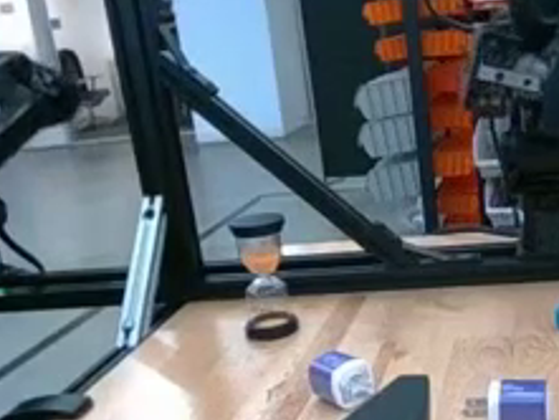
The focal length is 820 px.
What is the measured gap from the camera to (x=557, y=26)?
580 millimetres

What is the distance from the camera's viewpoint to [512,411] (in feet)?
1.51

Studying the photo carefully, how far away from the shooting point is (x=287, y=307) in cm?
77.5

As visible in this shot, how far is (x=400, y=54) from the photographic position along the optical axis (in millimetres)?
2706

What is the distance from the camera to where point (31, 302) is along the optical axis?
891mm

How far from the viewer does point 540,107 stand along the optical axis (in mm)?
547

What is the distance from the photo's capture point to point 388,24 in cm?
269.9

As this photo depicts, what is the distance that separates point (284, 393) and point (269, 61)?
14.764ft

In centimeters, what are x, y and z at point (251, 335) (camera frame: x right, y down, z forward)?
(-2.1, 10.7, 70.9)

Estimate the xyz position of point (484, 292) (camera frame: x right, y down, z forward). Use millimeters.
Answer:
(187, 75, 723)

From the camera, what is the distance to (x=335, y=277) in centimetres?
78.6

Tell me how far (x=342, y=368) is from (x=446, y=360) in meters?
0.10

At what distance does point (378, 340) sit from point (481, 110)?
0.695 feet

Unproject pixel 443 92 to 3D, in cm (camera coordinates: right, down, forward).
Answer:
(54.5, -38.7, 266.2)

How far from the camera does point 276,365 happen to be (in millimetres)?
640

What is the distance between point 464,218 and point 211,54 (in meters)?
2.69

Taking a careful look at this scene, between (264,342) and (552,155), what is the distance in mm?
297

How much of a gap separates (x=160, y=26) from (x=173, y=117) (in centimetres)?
8.1
